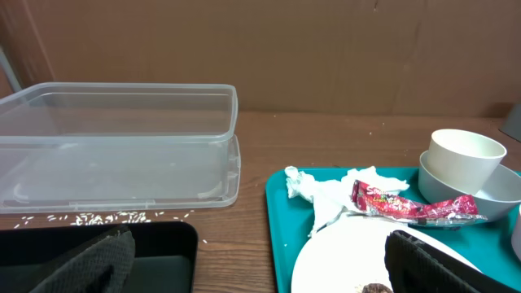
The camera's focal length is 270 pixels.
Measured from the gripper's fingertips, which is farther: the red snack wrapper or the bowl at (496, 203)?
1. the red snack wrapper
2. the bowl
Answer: 2
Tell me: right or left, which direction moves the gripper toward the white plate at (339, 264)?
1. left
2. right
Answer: 2
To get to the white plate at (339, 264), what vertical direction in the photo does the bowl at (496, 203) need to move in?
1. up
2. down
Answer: 2
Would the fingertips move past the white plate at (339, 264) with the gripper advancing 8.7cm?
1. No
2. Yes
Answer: 1
